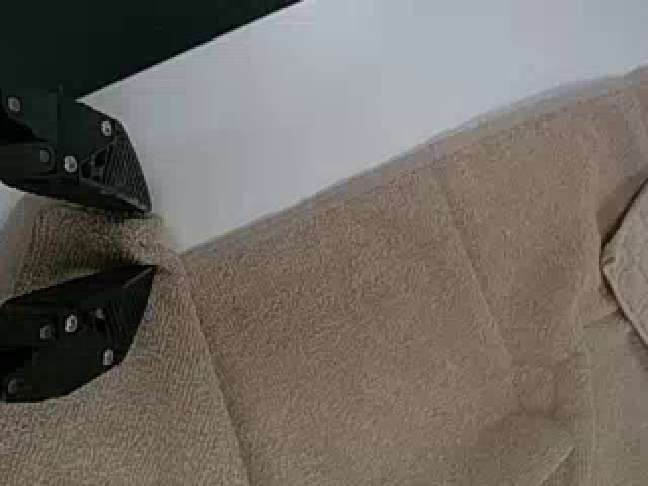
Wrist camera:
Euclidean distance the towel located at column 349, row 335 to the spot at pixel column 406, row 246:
65 millimetres
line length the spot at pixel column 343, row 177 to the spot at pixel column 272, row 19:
92 millimetres
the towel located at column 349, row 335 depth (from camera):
258 millimetres
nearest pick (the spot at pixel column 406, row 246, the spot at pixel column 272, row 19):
the spot at pixel column 272, row 19
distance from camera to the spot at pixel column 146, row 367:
210 millimetres
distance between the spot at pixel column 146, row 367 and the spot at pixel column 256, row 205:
98 millimetres
